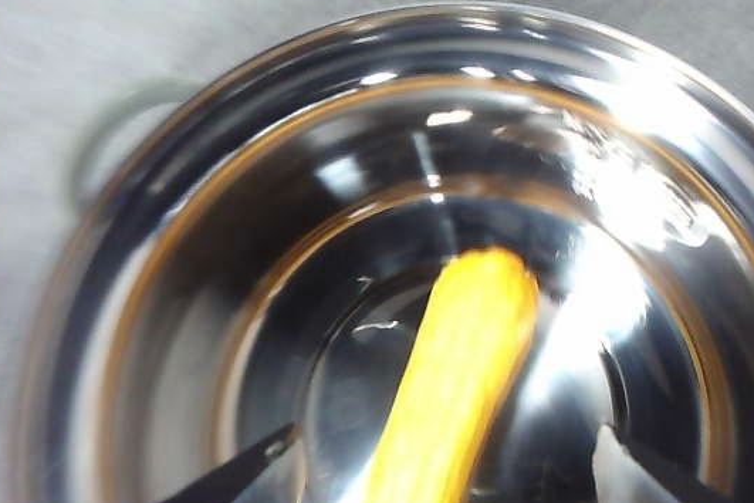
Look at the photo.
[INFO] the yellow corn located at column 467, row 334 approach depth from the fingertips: 8.6 centimeters
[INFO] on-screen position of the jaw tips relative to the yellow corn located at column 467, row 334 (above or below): below
